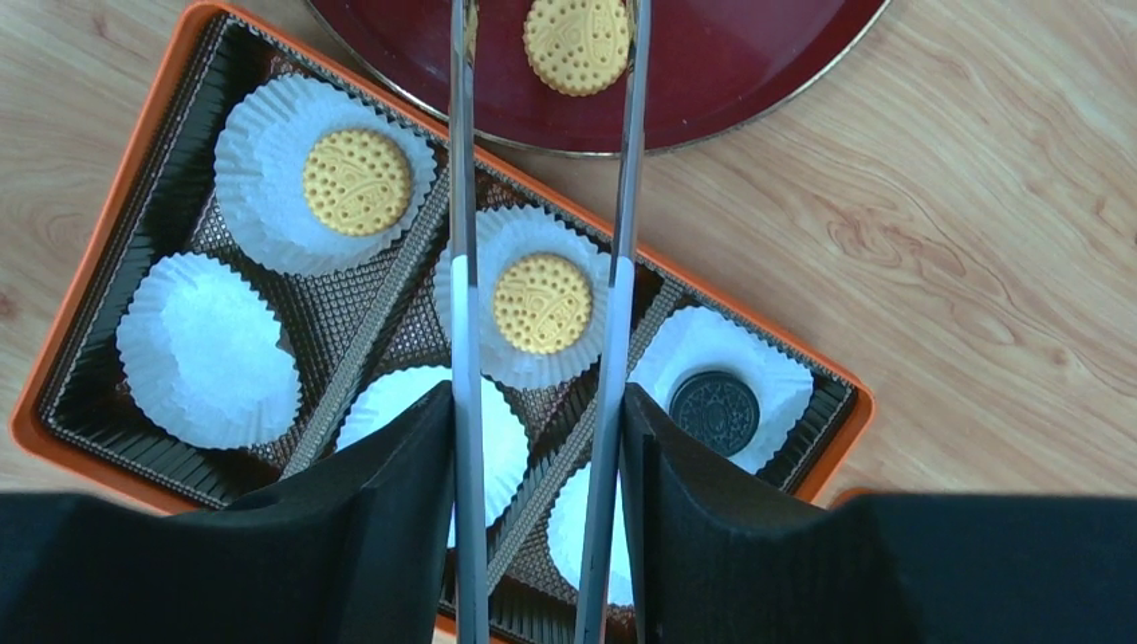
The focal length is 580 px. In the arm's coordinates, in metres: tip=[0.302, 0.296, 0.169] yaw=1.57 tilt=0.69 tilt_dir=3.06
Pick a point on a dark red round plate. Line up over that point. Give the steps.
Dark red round plate: pixel (740, 50)
Spot straight below the gripper: (533, 311)
Error right in the image ≈ 0.098 m
Error up in the image ≈ 0.122 m
Image right, in the arm's axes = (cos(yaw), sin(yaw)) = (cos(1.57), sin(1.57)) = (0.001, 1.000)
Image up, in the arm's axes = (-sin(yaw), cos(yaw)) = (-1.000, 0.001)
Move = error right × image right + error up × image up = 0.098 × (0.001, 1.000) + 0.122 × (-1.000, 0.001) = (-0.122, 0.098) m
New position = tip + move = (0.302, 0.296) + (-0.122, 0.098) = (0.180, 0.394) m
Distance to move = √((-0.122)² + 0.098²) = 0.156 m
Lined up before the move (within 0.02 m)? 0.156 ≥ 0.02, so no
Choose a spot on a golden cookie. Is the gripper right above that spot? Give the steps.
Golden cookie: pixel (542, 291)
Spot straight below the gripper: (533, 311)
Error right in the image ≈ 0.005 m
Error up in the image ≈ 0.009 m
Image right, in the arm's axes = (cos(yaw), sin(yaw)) = (cos(1.57), sin(1.57)) = (0.001, 1.000)
Image up, in the arm's axes = (-sin(yaw), cos(yaw)) = (-1.000, 0.001)
Move = error right × image right + error up × image up = 0.005 × (0.001, 1.000) + 0.009 × (-1.000, 0.001) = (-0.009, 0.005) m
New position = tip + move = (0.302, 0.296) + (-0.009, 0.005) = (0.293, 0.301) m
Distance to move = √((-0.009)² + 0.005²) = 0.010 m
Lined up (within 0.02 m)? 0.010 < 0.02, so yes
